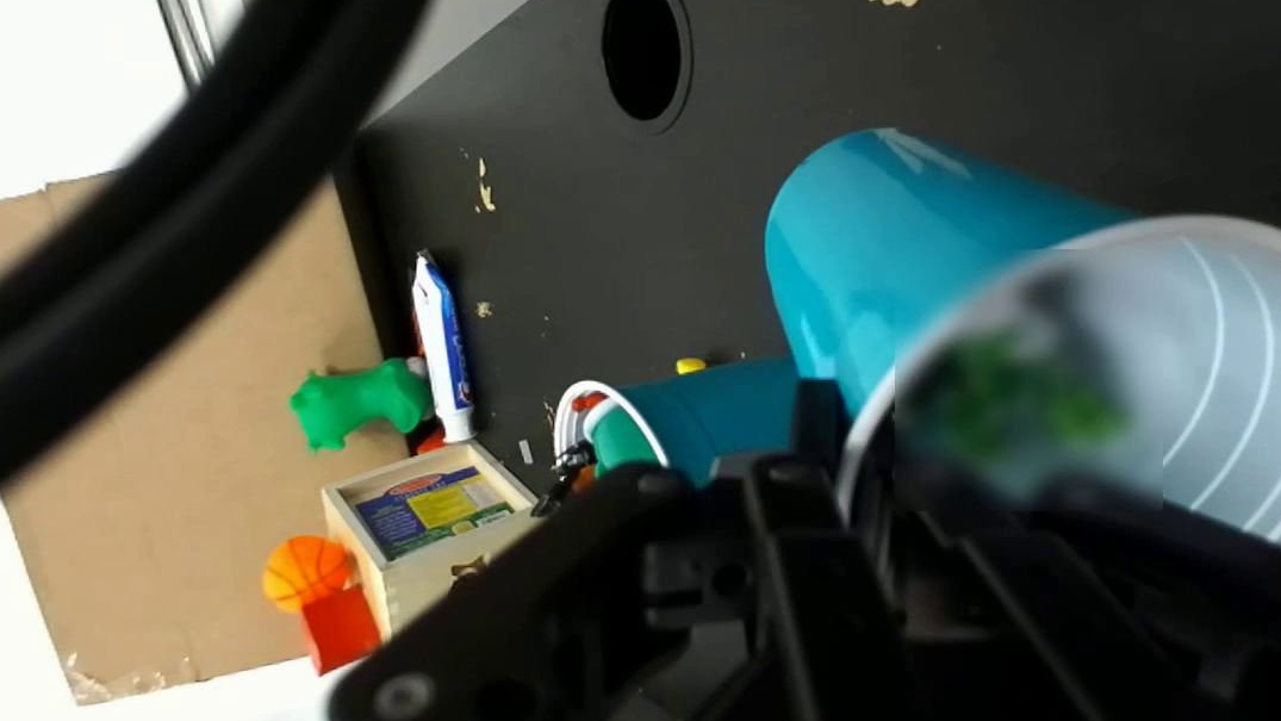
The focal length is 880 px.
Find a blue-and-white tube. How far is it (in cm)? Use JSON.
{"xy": [443, 342], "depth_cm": 76.7}
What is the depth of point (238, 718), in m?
1.08
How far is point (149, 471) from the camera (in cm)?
80.1
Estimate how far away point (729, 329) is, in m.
0.46
